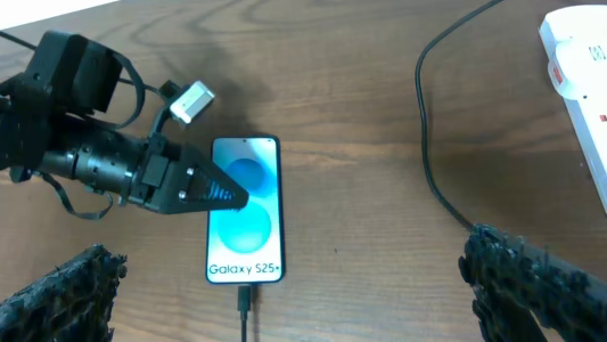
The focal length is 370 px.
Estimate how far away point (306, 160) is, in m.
0.410
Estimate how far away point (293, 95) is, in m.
0.455
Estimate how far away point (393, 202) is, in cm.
36.0
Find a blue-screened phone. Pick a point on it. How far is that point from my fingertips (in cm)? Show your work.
Where the fingertips would meet: at (274, 270), depth ~ 9.5 cm
Blue-screened phone: at (245, 254), depth ~ 37.1 cm
Forward = object depth - fingertip depth = 37.1 - 9.5 = 27.6 cm
Right of the fingertips ~ -3.0 cm
Down from the fingertips ~ 8.5 cm
Total distance = sqrt(forward**2 + right**2 + down**2) = sqrt(27.6**2 + (-3.0)**2 + 8.5**2) = 29.0 cm
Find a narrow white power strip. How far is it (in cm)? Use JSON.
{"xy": [596, 70], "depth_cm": 30.0}
